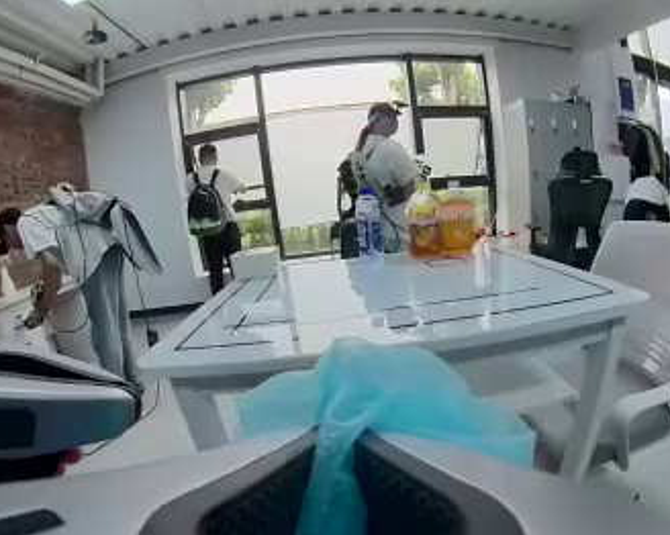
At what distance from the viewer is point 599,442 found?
0.518 meters

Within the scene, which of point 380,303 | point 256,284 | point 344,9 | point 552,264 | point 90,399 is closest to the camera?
point 90,399

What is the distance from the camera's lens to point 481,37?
2.912m

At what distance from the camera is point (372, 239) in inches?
34.09

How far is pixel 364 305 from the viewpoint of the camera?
0.537 m

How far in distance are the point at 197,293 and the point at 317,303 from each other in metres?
3.186

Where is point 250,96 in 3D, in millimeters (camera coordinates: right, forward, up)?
(-962, 3245, 1939)

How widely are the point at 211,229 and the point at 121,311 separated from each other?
1.169m

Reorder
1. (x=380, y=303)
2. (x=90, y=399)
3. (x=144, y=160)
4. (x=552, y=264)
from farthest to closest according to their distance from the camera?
(x=144, y=160)
(x=552, y=264)
(x=380, y=303)
(x=90, y=399)

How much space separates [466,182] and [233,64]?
9.876 ft

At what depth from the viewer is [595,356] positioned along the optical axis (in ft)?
1.423

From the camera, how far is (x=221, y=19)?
252.3cm

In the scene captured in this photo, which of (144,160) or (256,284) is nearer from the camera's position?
(256,284)

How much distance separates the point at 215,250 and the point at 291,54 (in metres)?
2.234

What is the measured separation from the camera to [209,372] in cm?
38.7

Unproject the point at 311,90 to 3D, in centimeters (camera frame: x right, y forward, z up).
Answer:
(-27.1, 326.5, 200.0)

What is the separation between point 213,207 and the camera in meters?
2.587

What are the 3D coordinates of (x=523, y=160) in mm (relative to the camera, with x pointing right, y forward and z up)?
(1941, 2830, 1132)

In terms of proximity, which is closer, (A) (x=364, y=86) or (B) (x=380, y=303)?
(B) (x=380, y=303)

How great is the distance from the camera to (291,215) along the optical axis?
3521 millimetres

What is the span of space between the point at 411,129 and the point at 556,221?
6.395 ft

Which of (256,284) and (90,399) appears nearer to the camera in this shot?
(90,399)

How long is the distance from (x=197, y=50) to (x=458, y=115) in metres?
2.992
